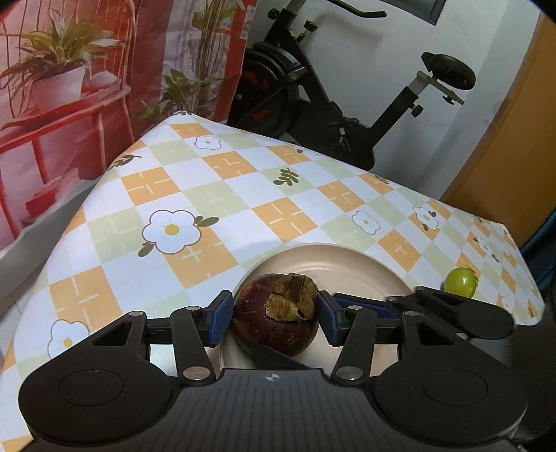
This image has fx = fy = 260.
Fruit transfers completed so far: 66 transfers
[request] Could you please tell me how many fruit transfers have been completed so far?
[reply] 66 transfers
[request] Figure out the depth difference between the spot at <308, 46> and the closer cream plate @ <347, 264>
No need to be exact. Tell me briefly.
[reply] 80 cm behind.
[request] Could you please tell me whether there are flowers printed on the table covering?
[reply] Yes, there are white flowers with yellow centres printed on it.
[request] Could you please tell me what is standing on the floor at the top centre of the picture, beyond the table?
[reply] An exercise bike
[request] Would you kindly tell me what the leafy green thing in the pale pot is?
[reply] A potted plant
